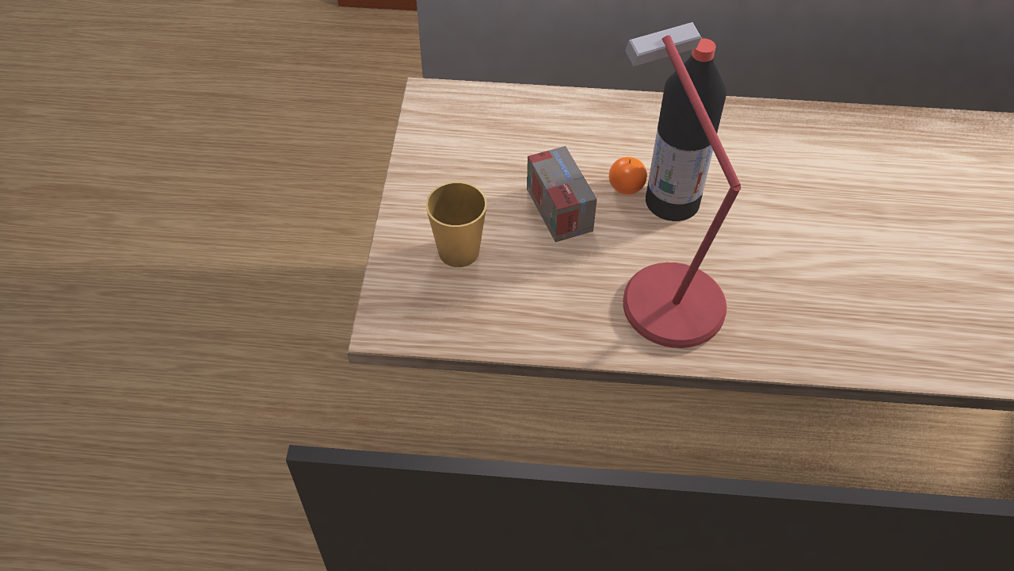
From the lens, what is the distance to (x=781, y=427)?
2.239 metres

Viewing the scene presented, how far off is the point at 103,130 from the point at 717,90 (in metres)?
2.087

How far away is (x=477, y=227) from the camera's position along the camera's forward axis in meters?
1.413

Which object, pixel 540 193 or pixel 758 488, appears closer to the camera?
pixel 758 488

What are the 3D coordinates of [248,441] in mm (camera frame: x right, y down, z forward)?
(-589, 354, 2211)

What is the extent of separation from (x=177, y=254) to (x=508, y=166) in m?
1.276

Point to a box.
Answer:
(561, 193)

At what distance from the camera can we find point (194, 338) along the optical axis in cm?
238.3

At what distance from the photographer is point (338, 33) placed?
3105 mm

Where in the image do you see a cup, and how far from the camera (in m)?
(457, 211), 1.481 m

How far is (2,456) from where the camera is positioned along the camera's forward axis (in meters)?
2.185

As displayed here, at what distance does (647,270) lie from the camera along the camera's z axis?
57.45 inches

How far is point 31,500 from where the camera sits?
2.121 metres

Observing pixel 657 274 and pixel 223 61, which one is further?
pixel 223 61

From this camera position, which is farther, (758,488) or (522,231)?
(522,231)

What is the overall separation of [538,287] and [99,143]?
73.05 inches

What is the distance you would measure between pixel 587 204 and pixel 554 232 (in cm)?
7.0

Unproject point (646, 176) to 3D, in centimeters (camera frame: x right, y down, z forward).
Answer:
(22.2, -17.4, 155.1)

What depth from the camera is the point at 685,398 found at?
7.499ft
